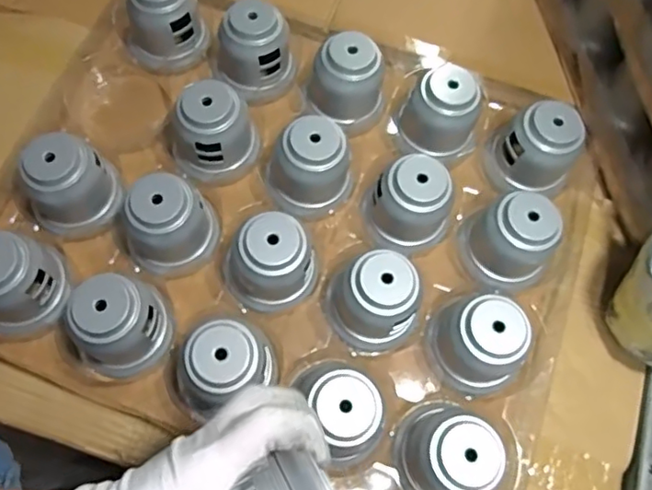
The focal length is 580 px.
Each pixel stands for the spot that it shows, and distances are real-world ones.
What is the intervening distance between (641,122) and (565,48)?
126mm

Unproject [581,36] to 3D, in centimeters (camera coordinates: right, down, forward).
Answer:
(28.8, -23.5, 66.8)

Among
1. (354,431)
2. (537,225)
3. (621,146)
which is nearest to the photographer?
(354,431)

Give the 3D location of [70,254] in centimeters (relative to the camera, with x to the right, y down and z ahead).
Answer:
(-25.7, 1.0, 57.7)

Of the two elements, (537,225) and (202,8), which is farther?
(202,8)

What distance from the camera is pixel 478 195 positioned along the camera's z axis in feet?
1.986

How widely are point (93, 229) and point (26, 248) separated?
0.274 ft

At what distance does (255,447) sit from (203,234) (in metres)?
0.324

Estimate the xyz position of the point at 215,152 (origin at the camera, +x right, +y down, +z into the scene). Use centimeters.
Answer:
(-10.7, -9.0, 56.2)

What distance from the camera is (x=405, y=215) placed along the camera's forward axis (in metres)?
0.544

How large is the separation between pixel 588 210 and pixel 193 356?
0.417 meters

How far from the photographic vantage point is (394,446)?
20.48 inches

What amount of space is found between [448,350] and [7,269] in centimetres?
39.8

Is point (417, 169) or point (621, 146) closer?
point (417, 169)

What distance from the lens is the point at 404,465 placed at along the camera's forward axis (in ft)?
1.676

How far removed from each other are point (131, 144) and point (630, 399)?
0.562m

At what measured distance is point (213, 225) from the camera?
570 millimetres

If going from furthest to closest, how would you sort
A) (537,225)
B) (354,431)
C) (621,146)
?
(621,146), (537,225), (354,431)

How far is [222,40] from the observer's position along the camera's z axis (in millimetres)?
612

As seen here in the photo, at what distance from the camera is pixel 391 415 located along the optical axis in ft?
1.736

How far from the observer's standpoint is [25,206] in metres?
0.585

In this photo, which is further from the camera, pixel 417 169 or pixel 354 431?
pixel 417 169

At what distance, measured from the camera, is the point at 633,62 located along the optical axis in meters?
0.585
